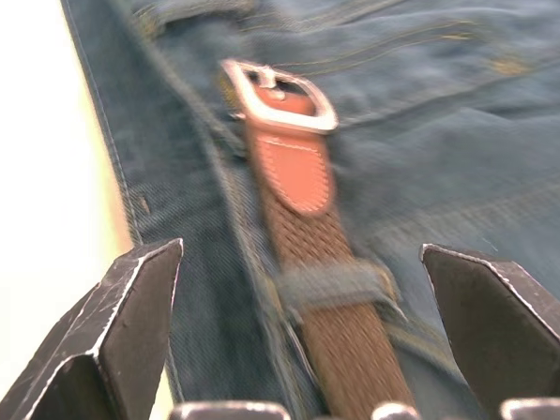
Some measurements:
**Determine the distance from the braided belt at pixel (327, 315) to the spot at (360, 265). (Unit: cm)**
2.4 cm.

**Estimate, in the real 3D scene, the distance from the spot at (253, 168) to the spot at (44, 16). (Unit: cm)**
14.8 cm.

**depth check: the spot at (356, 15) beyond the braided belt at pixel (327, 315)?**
Yes.

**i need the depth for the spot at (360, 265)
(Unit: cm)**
14.4 cm.

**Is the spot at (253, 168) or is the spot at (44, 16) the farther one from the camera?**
The spot at (44, 16).

